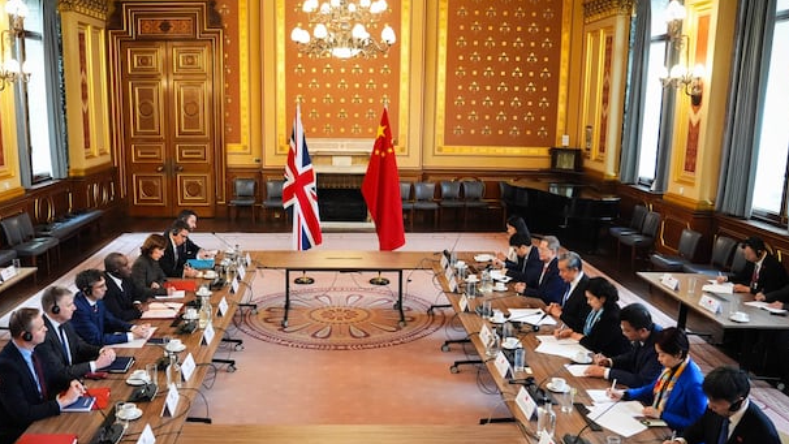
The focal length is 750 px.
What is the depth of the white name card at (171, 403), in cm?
417.6
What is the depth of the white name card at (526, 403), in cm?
419.5
